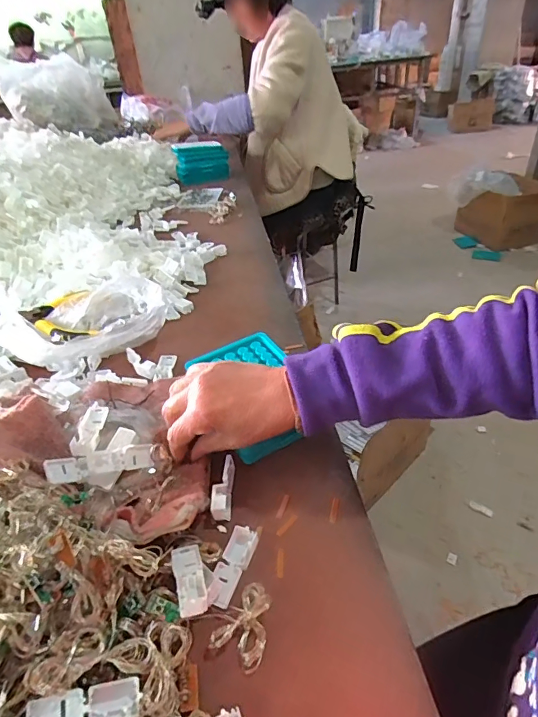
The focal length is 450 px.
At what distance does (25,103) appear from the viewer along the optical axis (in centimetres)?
145.1

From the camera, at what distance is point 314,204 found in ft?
5.814

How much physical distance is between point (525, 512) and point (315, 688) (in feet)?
3.646

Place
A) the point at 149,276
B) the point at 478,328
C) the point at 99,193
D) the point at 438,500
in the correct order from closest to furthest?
the point at 478,328 < the point at 149,276 < the point at 99,193 < the point at 438,500

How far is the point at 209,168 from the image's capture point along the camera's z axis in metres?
1.194

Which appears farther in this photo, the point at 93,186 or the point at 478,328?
the point at 93,186

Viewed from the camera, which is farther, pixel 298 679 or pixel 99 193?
pixel 99 193

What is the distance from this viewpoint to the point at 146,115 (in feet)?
6.428

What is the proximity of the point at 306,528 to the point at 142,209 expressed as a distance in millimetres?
916

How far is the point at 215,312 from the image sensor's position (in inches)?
25.55

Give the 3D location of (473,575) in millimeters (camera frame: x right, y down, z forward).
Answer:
(474, 502, 1034)

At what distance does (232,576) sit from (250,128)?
1332mm

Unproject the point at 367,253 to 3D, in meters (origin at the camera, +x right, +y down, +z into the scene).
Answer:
(0.485, -0.515, 2.192)

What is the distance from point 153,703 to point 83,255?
2.057ft

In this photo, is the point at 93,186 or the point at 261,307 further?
the point at 93,186

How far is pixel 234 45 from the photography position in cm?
177.2

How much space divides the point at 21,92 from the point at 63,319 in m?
1.301

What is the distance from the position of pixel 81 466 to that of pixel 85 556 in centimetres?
11.5

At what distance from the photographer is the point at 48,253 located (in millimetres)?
743

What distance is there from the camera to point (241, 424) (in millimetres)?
347

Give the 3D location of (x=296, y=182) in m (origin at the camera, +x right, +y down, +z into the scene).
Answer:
(0.101, -0.637, 1.618)

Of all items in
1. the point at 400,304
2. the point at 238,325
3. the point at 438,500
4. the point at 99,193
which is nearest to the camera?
the point at 238,325

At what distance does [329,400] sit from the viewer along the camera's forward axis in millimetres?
336
